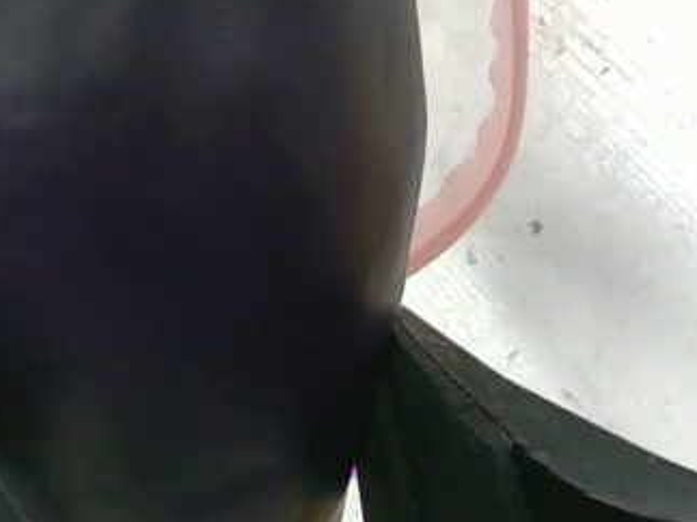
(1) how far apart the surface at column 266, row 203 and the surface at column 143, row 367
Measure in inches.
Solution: ~1.0 in.
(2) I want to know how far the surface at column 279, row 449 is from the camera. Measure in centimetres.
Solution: ~12.1 cm.
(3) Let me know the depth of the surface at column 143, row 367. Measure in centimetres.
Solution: ~10.8 cm.
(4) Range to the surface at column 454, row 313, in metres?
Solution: ~0.320 m.
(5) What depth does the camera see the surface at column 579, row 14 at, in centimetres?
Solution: ~30.1 cm.
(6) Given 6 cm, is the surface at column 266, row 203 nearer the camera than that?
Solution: No.
